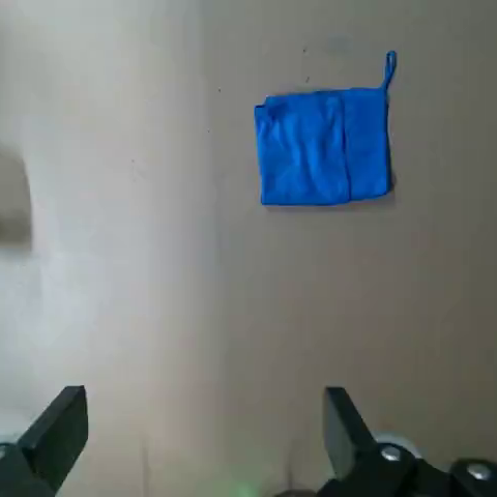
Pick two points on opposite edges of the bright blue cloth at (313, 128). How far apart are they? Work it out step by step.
Actual size: about 17.1 cm
Opposite edges: (256, 128), (386, 128)
Apparent size = 386 - 256 = 130 px
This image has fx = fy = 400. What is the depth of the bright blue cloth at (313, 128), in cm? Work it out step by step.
Depth = focal length * actual size / apparent size = 400 * 17.1 / 130 = 52.6 cm
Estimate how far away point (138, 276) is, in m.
0.602
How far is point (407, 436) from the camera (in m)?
0.603
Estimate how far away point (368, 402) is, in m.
0.599
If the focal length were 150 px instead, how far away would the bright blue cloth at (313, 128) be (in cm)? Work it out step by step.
Depth = focal length * actual size / apparent size = 150 * 17.1 / 130 = 19.7 cm
